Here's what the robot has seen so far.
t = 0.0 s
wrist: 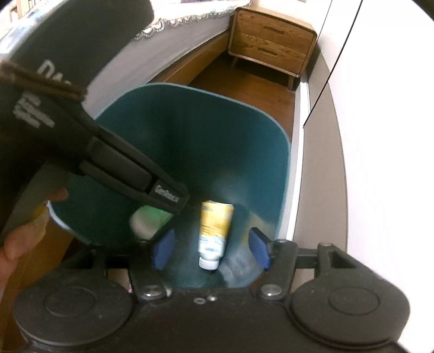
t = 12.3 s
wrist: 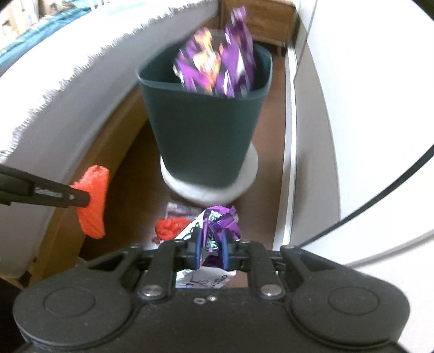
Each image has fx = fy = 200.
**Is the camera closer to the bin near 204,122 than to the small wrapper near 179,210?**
Yes.

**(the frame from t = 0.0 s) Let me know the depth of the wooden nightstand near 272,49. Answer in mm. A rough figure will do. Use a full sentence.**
The distance between the lens and the wooden nightstand near 272,49 is 986 mm.

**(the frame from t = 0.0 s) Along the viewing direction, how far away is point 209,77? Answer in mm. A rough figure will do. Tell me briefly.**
The depth of point 209,77 is 1089 mm.

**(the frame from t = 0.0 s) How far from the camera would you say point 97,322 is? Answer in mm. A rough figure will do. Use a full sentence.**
The estimated depth of point 97,322 from the camera is 39 mm.

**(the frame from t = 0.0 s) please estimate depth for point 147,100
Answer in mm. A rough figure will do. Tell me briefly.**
The depth at point 147,100 is 259 mm.

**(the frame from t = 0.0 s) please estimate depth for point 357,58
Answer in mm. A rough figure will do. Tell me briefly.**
By my estimate, point 357,58 is 373 mm from the camera.

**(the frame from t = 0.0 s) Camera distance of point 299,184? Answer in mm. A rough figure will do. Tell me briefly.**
The range from the camera to point 299,184 is 645 mm.

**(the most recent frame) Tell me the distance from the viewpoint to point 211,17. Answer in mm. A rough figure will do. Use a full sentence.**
Relative to the camera, point 211,17 sits at a depth of 934 mm.

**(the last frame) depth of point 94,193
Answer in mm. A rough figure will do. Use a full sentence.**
Relative to the camera, point 94,193 sits at a depth of 233 mm.

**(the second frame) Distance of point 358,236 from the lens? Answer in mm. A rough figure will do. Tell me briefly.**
Point 358,236 has a depth from the camera of 233 mm.

